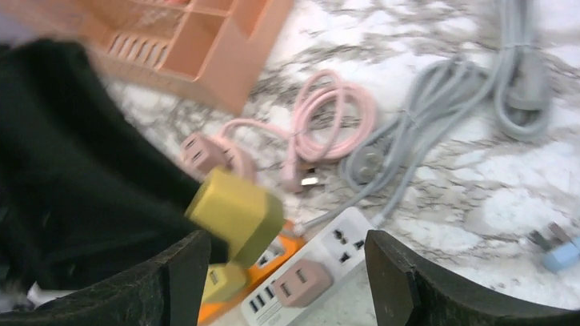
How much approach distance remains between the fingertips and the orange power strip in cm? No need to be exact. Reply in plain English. About 10 cm, forward only.
